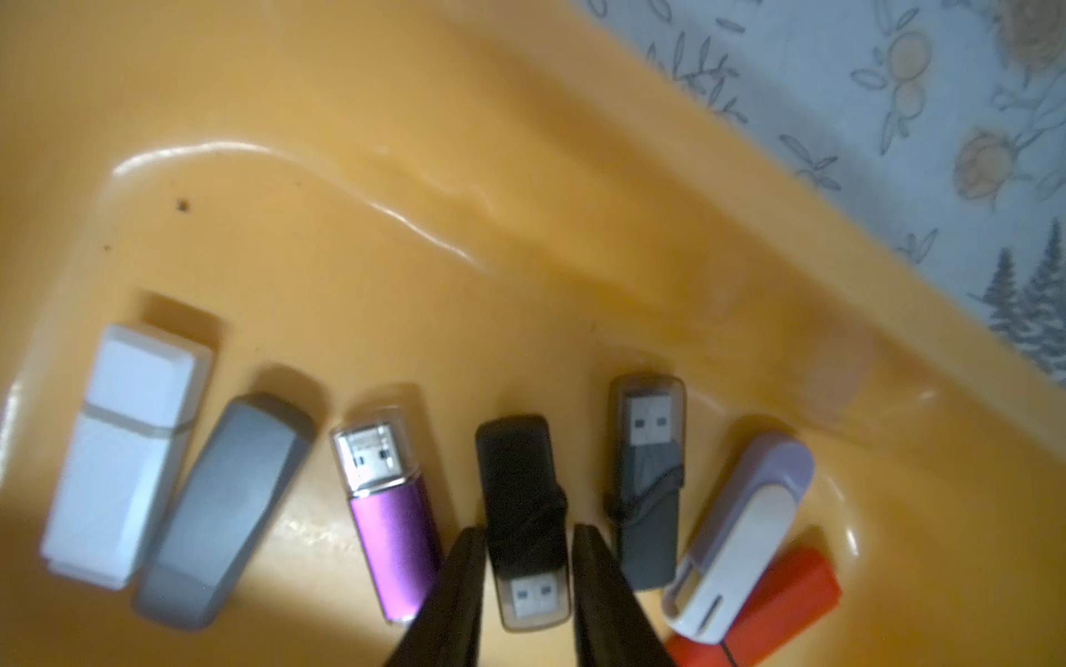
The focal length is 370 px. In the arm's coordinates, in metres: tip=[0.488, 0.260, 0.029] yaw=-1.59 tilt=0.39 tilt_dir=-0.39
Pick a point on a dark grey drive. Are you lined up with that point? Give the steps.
Dark grey drive: pixel (648, 490)
Where the gripper would land: (530, 546)
Offset right in the image ≈ 0.031 m
Offset up in the image ≈ 0.014 m
Image right, in the arm's axes = (cos(yaw), sin(yaw)) = (cos(-1.59), sin(-1.59)) = (-0.019, -1.000)
Image up, in the arm's axes = (-sin(yaw), cos(yaw)) = (1.000, -0.019)
Move = offset right * image right + offset up * image up = 0.031 * (-0.019, -1.000) + 0.014 * (1.000, -0.019) = (0.013, -0.031) m
New position = tip + move = (0.488, 0.260) + (0.013, -0.031) = (0.501, 0.229) m
Distance to move = sqrt(0.013^2 + (-0.031)^2) = 0.034 m
Lined up (within 0.02 m)? 0.034 >= 0.02, so no
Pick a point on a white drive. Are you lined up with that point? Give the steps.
White drive: pixel (123, 457)
Where the gripper would land: (530, 546)
Offset right in the image ≈ -0.088 m
Offset up in the image ≈ 0.027 m
Image right, in the arm's axes = (cos(yaw), sin(yaw)) = (cos(-1.59), sin(-1.59)) = (-0.019, -1.000)
Image up, in the arm's axes = (-sin(yaw), cos(yaw)) = (1.000, -0.019)
Move = offset right * image right + offset up * image up = -0.088 * (-0.019, -1.000) + 0.027 * (1.000, -0.019) = (0.029, 0.087) m
New position = tip + move = (0.488, 0.260) + (0.029, 0.087) = (0.517, 0.347) m
Distance to move = sqrt(0.029^2 + 0.087^2) = 0.092 m
Lined up (within 0.02 m)? 0.092 >= 0.02, so no
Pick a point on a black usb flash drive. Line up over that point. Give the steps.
Black usb flash drive: pixel (523, 501)
Where the gripper would land: (530, 546)
Offset right in the image ≈ -0.002 m
Offset up in the image ≈ 0.012 m
Image right, in the arm's axes = (cos(yaw), sin(yaw)) = (cos(-1.59), sin(-1.59)) = (-0.019, -1.000)
Image up, in the arm's axes = (-sin(yaw), cos(yaw)) = (1.000, -0.019)
Move = offset right * image right + offset up * image up = -0.002 * (-0.019, -1.000) + 0.012 * (1.000, -0.019) = (0.012, 0.002) m
New position = tip + move = (0.488, 0.260) + (0.012, 0.002) = (0.500, 0.262) m
Distance to move = sqrt(0.012^2 + 0.002^2) = 0.012 m
Lined up before the move (within 0.02 m)? 0.012 < 0.02, so yes
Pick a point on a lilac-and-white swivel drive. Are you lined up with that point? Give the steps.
Lilac-and-white swivel drive: pixel (745, 537)
Where the gripper would land: (530, 546)
Offset right in the image ≈ 0.058 m
Offset up in the image ≈ 0.000 m
Image right, in the arm's axes = (cos(yaw), sin(yaw)) = (cos(-1.59), sin(-1.59)) = (-0.019, -1.000)
Image up, in the arm's axes = (-sin(yaw), cos(yaw)) = (1.000, -0.019)
Move = offset right * image right + offset up * image up = 0.058 * (-0.019, -1.000) + 0.000 * (1.000, -0.019) = (-0.001, -0.058) m
New position = tip + move = (0.488, 0.260) + (-0.001, -0.058) = (0.487, 0.202) m
Distance to move = sqrt((-0.001)^2 + (-0.058)^2) = 0.058 m
Lined up (within 0.02 m)? 0.058 >= 0.02, so no
